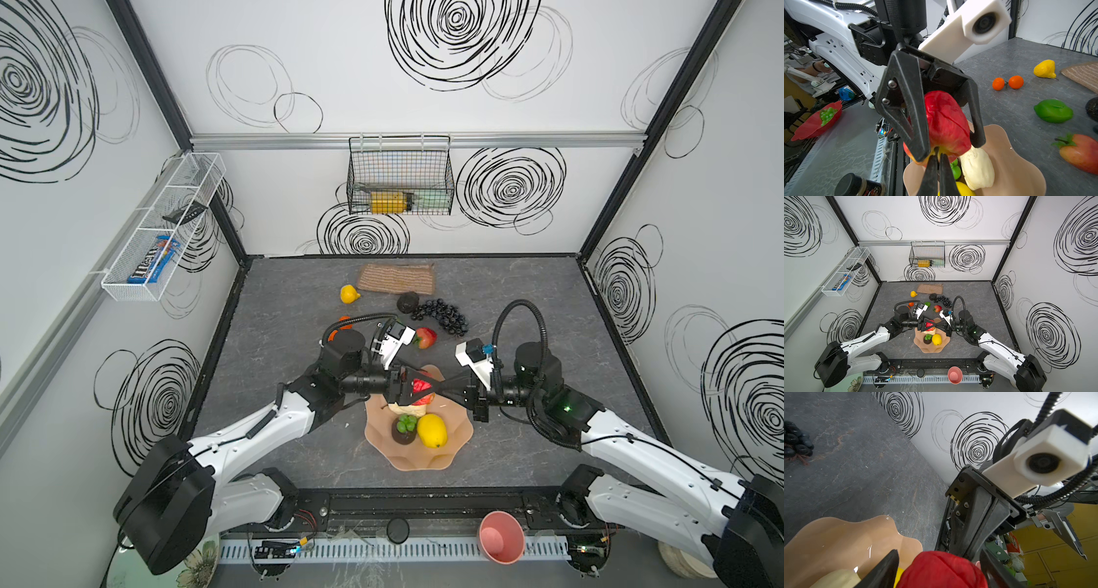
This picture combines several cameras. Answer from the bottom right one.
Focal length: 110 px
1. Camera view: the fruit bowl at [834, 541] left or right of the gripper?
left
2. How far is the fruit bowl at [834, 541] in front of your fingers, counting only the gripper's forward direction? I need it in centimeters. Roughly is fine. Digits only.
7
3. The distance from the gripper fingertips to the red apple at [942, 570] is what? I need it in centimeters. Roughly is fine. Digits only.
2
